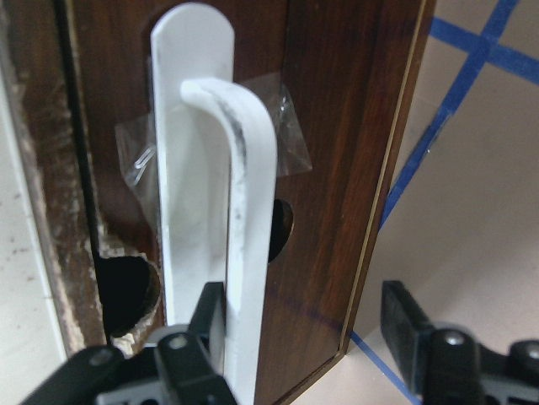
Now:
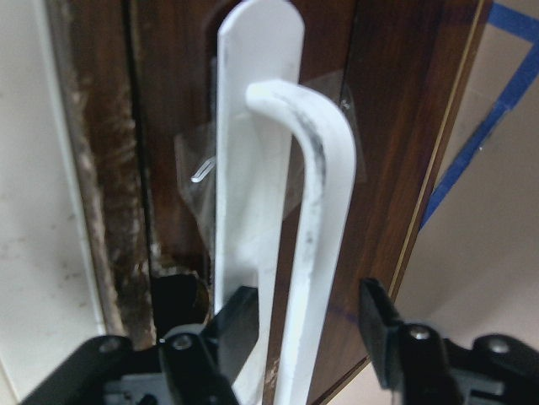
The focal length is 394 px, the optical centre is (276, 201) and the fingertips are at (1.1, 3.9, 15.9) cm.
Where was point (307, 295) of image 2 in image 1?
[242, 270]
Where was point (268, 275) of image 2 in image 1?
[217, 260]
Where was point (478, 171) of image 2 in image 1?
[428, 172]
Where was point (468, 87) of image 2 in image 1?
[415, 94]
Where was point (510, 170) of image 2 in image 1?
[455, 170]
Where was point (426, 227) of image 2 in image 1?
[385, 226]
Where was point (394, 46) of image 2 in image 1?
[331, 54]
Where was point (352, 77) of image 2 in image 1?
[289, 79]
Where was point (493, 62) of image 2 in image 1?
[435, 71]
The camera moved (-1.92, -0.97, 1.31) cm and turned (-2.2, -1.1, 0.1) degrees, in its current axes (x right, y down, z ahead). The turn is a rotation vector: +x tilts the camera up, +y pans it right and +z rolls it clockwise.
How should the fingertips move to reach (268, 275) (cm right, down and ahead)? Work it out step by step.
Same point in image 1: (217, 260)
Lens distortion: small
Without the rotation = (217, 260) rotated by (2.2, 1.1, -0.1) degrees = (225, 245)
Parallax in x = 225 - 268 = -43 px
Pixels from centre = 225 - 276 = -51 px
Depth = (focal length * move right - pixels from centre * move ahead) / parallax = (394 * (-1.92) - (-51) * 1.31) / (-43) = (-756.48 - (-66.81)) / (-43) = -689.67 / (-43) = 16.0 cm
Right of the camera = (x - centre x) * depth / focal length = (268 - 276) * 16.0 / 394 = -0.3 cm
Down from the camera = (y - centre y) * depth / focal length = (275 - 201) * 16.0 / 394 = 3.0 cm
Offset = (right, down, depth) - fingertips = (-0.3, 3.0, 16.0) - (1.1, 3.9, 15.9) = (-1.4, -0.9, 0.1) cm
Between the fingers? yes
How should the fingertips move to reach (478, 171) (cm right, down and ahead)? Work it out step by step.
Same point in image 1: (428, 172)
Lens distortion: small
Without the rotation = (428, 172) rotated by (2.2, 1.1, -0.1) degrees = (437, 156)
Parallax in x = 437 - 478 = -41 px
Pixels from centre = 437 - 276 = 161 px
Depth = (focal length * move right - pixels from centre * move ahead) / parallax = (394 * (-1.92) - 161 * 1.31) / (-41) = (-756.48 - 210.91) / (-41) = -967.39 / (-41) = 23.6 cm
Right of the camera = (x - centre x) * depth / focal length = (478 - 276) * 23.6 / 394 = 12.1 cm
Down from the camera = (y - centre y) * depth / focal length = (171 - 201) * 23.6 / 394 = -1.8 cm
Offset = (right, down, depth) - fingertips = (12.1, -1.8, 23.6) - (1.1, 3.9, 15.9) = (11.0, -5.7, 7.7) cm
Between the fingers? no
